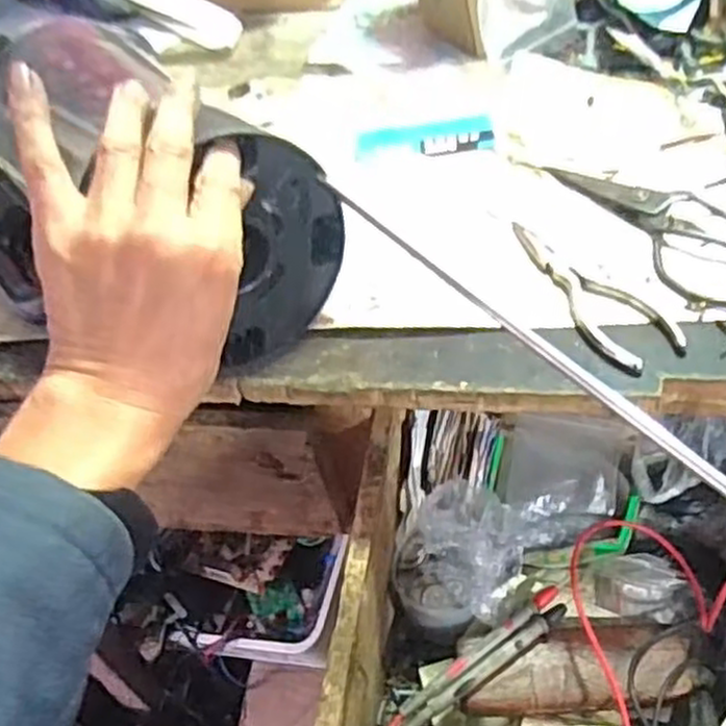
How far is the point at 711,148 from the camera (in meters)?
0.545

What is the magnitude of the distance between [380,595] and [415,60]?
1.504 ft

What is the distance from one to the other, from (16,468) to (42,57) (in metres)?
0.289

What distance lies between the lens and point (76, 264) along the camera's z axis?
36.8 centimetres

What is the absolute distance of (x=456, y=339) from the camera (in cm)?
48.3

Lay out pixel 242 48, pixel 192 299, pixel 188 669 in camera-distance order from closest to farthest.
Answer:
pixel 192 299
pixel 242 48
pixel 188 669

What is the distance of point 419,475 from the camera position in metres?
0.561

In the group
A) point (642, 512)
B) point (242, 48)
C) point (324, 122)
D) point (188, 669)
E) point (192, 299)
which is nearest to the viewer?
point (192, 299)

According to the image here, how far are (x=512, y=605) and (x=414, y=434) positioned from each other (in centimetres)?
14.1

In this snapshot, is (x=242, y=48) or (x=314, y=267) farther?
(x=242, y=48)

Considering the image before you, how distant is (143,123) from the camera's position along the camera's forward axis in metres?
0.402

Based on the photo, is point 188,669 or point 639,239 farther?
point 188,669

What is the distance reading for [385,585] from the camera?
0.535 metres

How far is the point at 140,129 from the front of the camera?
39.8cm

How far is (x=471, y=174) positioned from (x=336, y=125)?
14.4 centimetres

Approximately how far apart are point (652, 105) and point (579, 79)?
6.6 centimetres

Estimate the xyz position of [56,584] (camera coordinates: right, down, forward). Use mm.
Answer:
(-122, 91, 330)

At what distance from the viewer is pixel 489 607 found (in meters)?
0.508

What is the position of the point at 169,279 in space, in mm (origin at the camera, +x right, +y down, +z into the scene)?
(-82, -34, 369)

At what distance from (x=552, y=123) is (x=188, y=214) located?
33.6cm

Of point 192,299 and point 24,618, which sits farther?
point 192,299

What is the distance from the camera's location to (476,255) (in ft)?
1.736

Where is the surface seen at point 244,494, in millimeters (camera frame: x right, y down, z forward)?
(-88, 102, 614)
